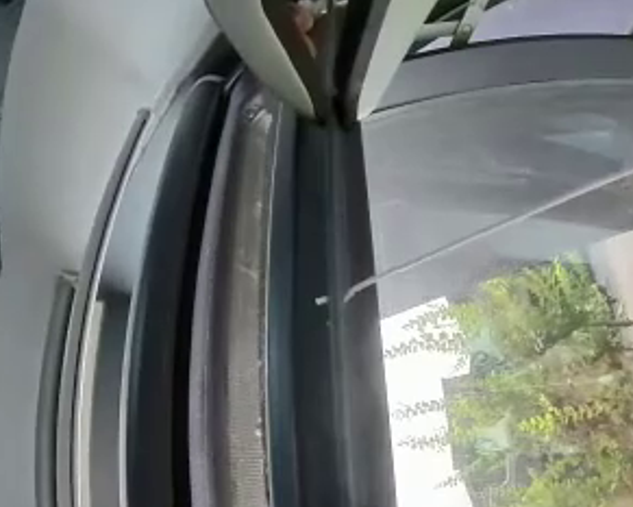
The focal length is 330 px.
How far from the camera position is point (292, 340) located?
11.2cm

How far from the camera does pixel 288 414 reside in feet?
0.331

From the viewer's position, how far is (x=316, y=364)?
0.106m

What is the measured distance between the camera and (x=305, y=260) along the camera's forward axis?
0.127 meters

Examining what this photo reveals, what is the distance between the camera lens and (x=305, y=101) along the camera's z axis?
0.525 ft
